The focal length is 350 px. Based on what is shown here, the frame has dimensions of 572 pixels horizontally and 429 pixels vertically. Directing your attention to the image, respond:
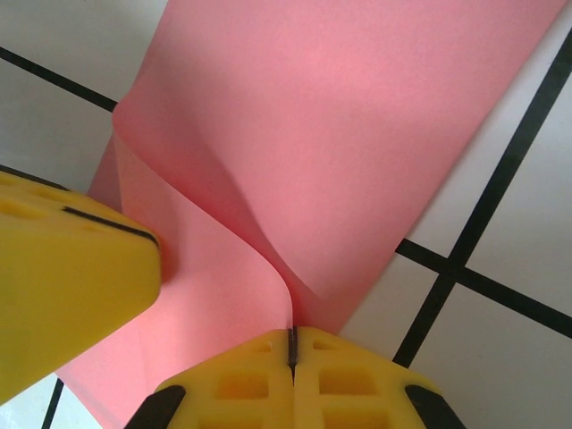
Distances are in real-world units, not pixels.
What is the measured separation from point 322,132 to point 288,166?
0.49 inches

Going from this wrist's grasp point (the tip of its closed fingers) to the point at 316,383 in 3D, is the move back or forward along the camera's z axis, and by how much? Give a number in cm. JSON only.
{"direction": "back", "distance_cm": 2.8}

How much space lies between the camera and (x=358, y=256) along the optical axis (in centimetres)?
8.8

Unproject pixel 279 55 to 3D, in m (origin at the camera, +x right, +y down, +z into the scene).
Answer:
(-0.002, -0.043, 0.094)

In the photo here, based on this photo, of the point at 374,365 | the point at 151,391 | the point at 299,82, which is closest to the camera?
the point at 374,365

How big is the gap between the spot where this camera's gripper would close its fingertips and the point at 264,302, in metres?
0.014

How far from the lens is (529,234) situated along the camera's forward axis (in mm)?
74

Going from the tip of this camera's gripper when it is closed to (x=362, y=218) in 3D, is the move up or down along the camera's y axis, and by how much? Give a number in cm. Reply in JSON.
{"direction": "up", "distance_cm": 3.4}

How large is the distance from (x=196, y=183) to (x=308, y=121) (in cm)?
3.9

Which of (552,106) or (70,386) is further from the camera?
(70,386)

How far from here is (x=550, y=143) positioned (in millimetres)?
72

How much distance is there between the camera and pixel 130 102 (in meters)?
0.114

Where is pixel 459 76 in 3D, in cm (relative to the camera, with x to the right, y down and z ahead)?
(3.9, -3.1, 7.8)

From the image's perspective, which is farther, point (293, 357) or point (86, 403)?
point (86, 403)

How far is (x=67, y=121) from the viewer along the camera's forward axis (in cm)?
12.6

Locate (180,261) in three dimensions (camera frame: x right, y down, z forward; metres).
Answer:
(-0.032, 0.013, 0.107)

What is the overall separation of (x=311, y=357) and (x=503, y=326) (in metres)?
0.043

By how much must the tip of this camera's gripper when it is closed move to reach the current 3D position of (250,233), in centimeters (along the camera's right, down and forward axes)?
(-1.2, -3.0, 0.6)

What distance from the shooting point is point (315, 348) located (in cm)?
8.0

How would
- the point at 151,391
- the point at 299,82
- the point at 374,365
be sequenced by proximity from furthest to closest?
the point at 151,391 > the point at 299,82 > the point at 374,365

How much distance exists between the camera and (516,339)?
0.248 feet

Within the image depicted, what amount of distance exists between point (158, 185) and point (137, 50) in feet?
0.146

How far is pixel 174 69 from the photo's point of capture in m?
0.107

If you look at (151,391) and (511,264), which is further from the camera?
(151,391)

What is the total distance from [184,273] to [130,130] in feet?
0.165

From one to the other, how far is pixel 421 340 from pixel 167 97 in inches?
3.88

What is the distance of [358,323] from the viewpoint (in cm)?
8.9
